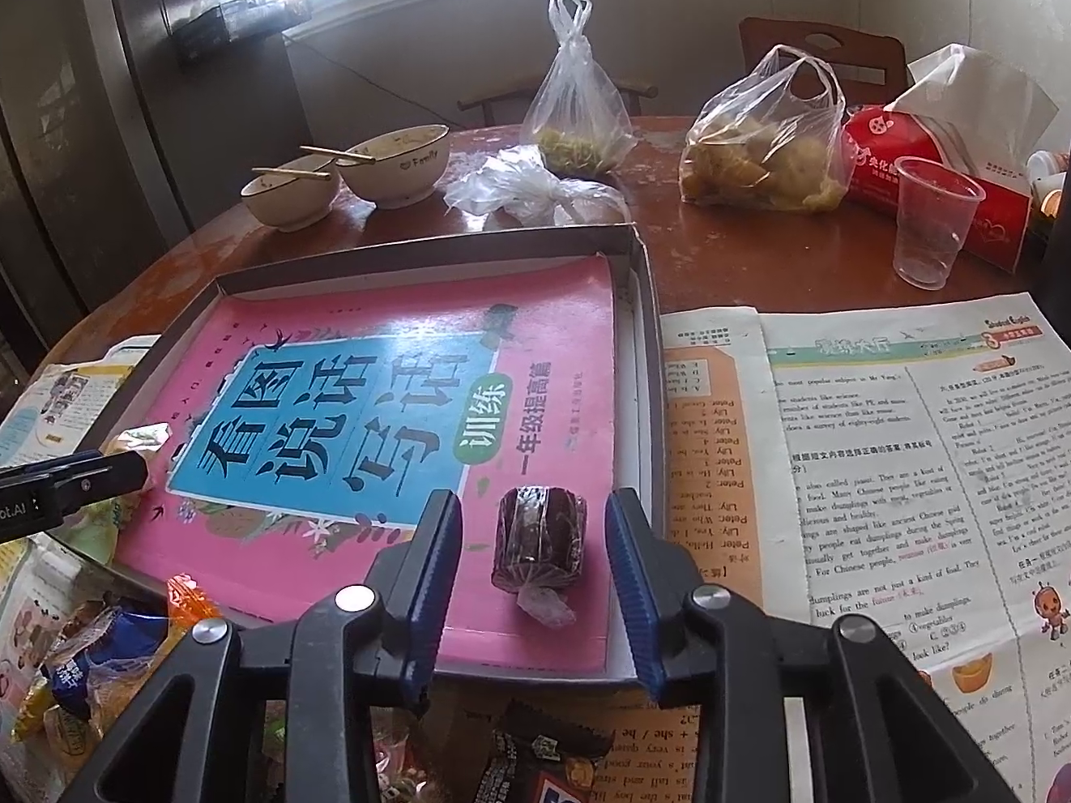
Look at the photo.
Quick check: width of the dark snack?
0.026 m

